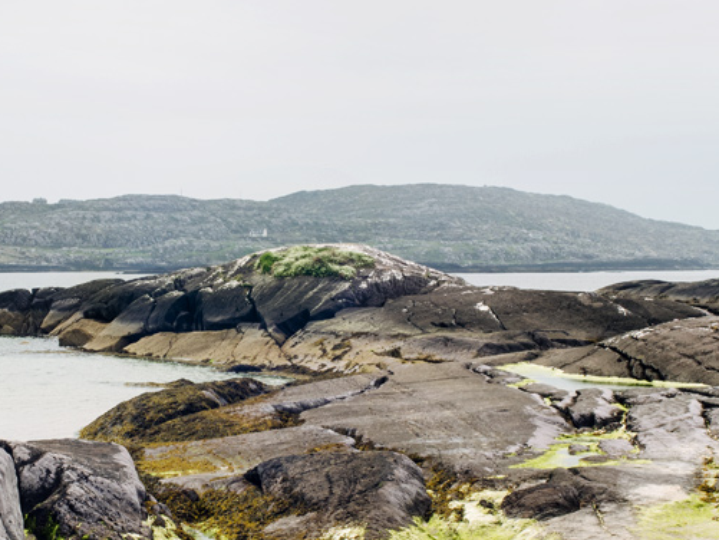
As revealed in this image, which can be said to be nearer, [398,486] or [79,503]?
[79,503]

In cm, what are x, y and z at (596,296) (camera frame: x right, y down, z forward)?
(1016, 111, 4142)

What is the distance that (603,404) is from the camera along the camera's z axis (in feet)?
76.4

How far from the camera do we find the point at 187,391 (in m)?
25.4

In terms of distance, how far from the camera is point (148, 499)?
51.0ft

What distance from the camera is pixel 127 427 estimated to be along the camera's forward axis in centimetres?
2388

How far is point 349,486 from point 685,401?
408 inches

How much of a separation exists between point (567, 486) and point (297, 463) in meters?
4.88

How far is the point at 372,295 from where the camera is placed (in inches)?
1828

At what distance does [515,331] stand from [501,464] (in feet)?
68.1

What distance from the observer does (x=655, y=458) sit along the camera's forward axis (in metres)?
19.3

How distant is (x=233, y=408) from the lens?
79.5 feet

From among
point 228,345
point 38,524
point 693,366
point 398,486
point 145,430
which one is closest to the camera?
point 38,524

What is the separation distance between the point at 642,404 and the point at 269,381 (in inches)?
673

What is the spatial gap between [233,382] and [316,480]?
10.6 metres

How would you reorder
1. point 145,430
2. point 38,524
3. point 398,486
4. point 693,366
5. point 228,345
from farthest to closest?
point 228,345, point 693,366, point 145,430, point 398,486, point 38,524

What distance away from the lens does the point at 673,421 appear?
859 inches

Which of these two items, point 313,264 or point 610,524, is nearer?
point 610,524

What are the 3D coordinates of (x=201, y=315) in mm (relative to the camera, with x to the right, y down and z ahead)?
(-9247, 2626, 51776)

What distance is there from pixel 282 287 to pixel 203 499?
3164 cm

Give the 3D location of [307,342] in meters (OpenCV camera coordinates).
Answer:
(-2.62, 3.44, 43.47)

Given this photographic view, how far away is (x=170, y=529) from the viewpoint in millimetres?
14844

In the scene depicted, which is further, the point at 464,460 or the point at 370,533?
the point at 464,460
